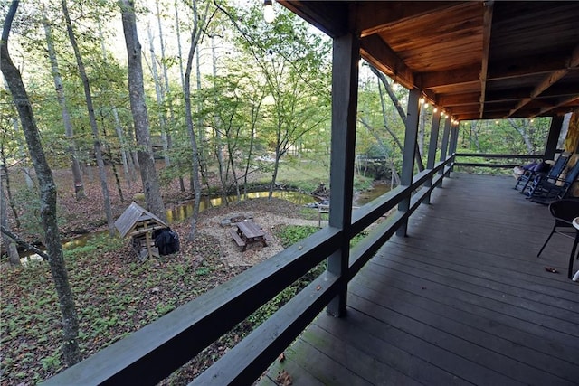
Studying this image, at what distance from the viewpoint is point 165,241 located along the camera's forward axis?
5918 millimetres

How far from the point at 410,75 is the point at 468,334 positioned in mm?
2740

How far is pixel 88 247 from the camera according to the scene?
6.52 metres

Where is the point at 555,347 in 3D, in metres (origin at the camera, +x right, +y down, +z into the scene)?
(1.80, 1.05, 1.65)

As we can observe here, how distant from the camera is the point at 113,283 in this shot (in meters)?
4.83

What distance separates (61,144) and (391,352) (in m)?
9.39

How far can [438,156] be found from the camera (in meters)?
13.8

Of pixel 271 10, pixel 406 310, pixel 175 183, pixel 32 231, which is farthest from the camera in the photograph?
pixel 175 183

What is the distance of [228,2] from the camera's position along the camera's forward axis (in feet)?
19.1

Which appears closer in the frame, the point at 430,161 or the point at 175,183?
the point at 430,161

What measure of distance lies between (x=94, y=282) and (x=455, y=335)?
235 inches

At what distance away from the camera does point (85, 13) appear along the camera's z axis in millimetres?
5133

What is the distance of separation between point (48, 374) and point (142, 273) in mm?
2159

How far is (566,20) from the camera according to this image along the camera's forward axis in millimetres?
1816

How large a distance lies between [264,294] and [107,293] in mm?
4875

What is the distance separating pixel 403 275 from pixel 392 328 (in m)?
0.86

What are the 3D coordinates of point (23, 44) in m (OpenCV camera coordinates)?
(-5.00, -2.79, 4.57)

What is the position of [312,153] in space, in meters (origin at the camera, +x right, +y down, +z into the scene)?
(1.30, -2.24, 13.67)

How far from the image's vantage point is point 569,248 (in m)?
3.09

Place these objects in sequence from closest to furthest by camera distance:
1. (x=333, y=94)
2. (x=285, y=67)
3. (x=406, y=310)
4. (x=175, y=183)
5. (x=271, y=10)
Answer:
(x=271, y=10) < (x=333, y=94) < (x=406, y=310) < (x=285, y=67) < (x=175, y=183)

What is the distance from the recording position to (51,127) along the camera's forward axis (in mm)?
9586

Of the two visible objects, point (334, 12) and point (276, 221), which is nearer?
point (334, 12)
